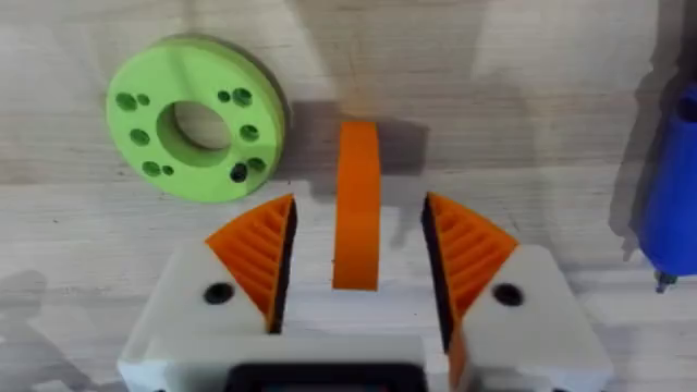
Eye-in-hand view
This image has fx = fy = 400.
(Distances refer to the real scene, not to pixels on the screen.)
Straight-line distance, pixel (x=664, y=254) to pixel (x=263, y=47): 25.0 centimetres.
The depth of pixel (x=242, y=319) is 11.1 centimetres.
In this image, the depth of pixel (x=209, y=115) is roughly 22.0 centimetres.
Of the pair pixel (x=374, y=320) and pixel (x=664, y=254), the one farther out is pixel (x=374, y=320).
